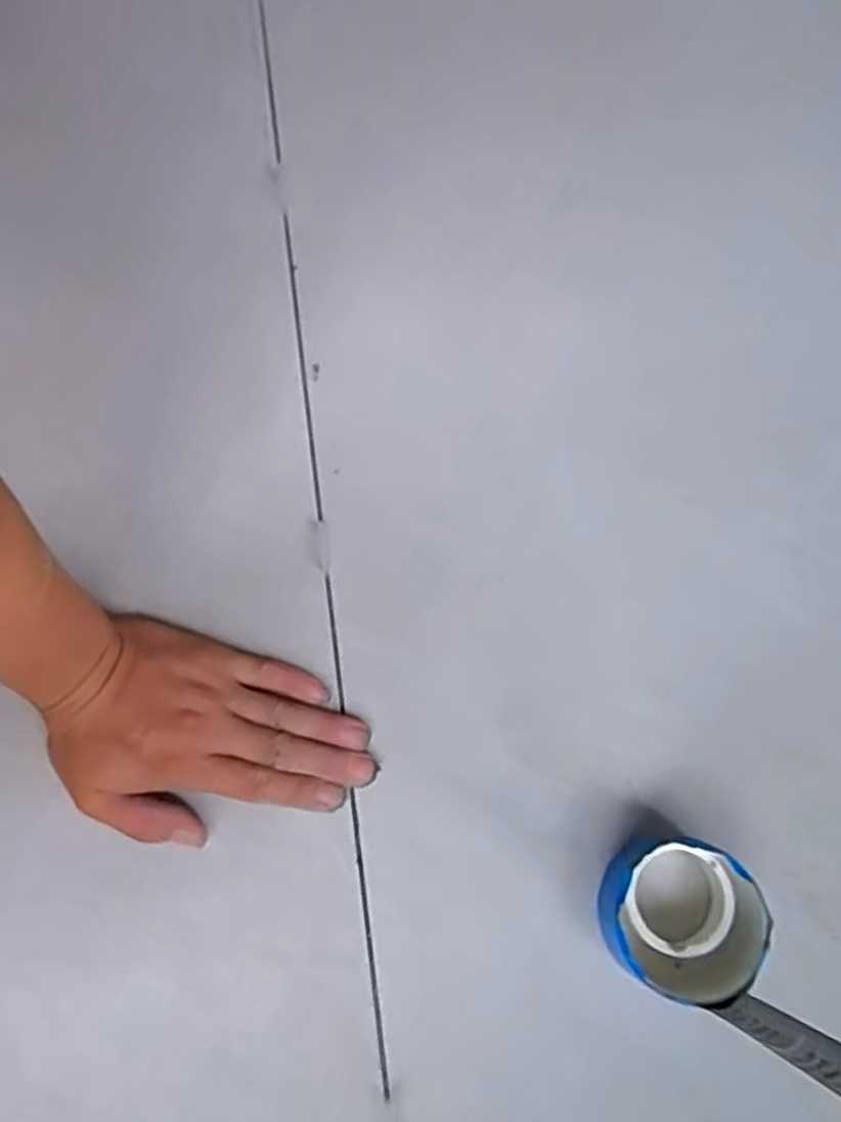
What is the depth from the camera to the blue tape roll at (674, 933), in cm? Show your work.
Opposite edges: (598, 923), (773, 923)
True size across the line of sight ~ 9.0 cm
Size in pixels = 773 - 598 = 175 px
Focal length ~ 790 px
Depth = focal length * true size / size in pixels = 790 * 9.0 / 175 = 40.6 cm
